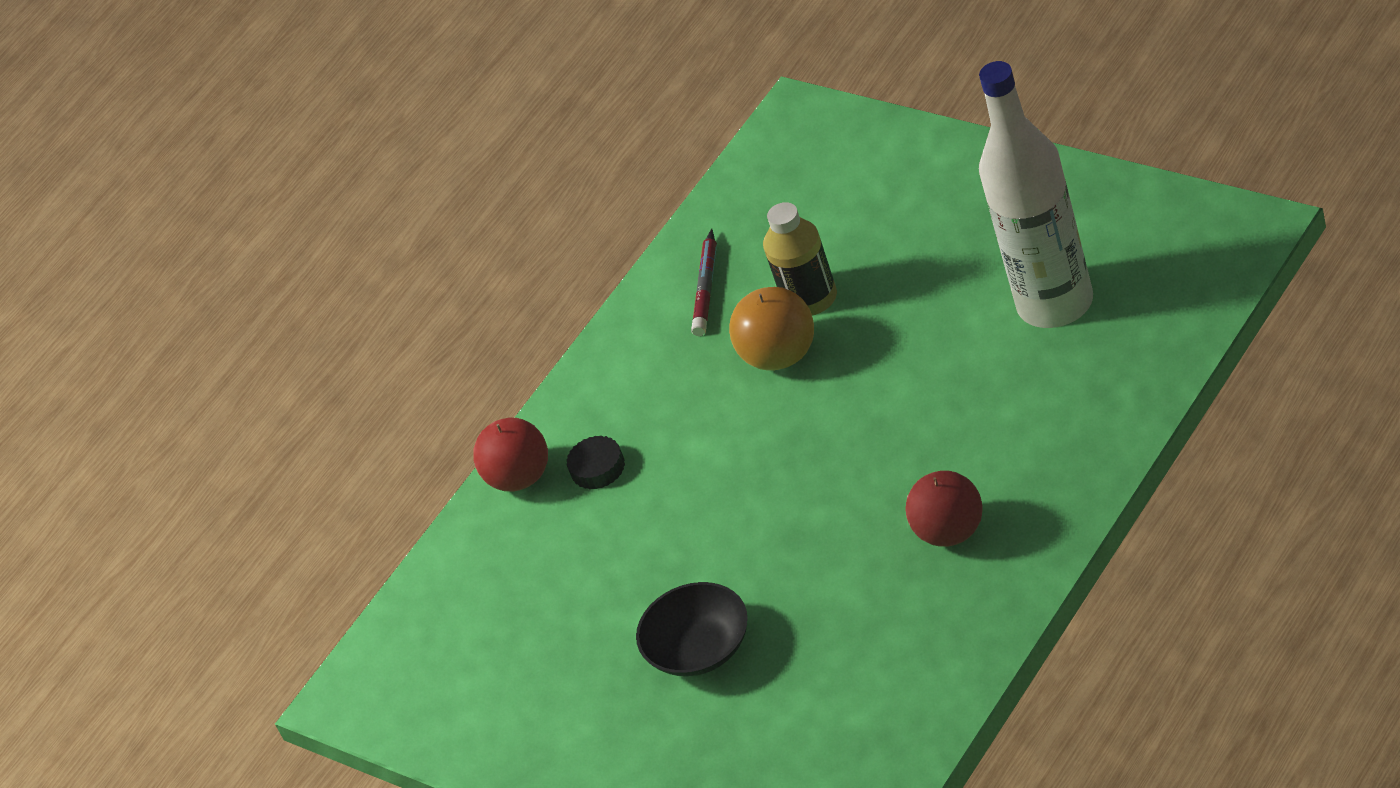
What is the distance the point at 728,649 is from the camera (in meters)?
3.182

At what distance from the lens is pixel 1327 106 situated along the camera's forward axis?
182.02 inches

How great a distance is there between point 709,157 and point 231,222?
71.4cm

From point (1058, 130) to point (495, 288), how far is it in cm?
79.8

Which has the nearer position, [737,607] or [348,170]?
[737,607]

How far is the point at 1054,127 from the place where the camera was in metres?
4.729

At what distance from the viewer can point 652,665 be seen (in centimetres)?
316.2

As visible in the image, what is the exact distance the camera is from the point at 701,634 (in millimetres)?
3205

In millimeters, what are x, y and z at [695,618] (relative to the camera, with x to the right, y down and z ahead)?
(-4, 207, 3218)

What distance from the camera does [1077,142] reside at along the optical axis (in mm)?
4698

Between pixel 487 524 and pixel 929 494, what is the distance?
463 millimetres

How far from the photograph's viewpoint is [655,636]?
10.517ft

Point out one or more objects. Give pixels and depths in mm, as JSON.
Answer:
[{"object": "bowl", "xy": [692, 629], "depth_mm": 3212}, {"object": "bottle", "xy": [798, 258], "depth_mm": 3399}]

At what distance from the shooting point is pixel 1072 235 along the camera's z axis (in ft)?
10.826

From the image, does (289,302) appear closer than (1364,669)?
No

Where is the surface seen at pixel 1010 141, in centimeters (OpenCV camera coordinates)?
(28.6, -23.2, 321.2)

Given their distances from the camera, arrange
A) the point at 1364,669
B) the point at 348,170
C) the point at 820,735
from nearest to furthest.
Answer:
the point at 820,735 → the point at 1364,669 → the point at 348,170

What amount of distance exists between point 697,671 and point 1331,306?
59.52 inches
